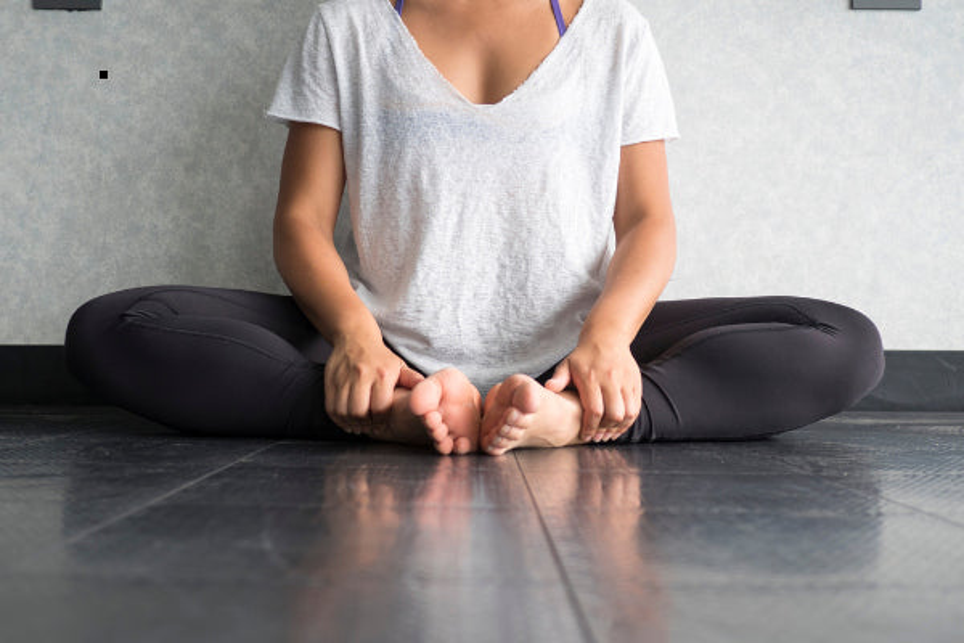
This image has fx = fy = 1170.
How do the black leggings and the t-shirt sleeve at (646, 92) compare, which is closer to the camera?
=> Should be the black leggings.
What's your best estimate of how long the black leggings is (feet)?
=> I'd put the black leggings at 3.0 feet.
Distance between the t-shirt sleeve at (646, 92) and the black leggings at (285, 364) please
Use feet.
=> Approximately 1.9 feet.
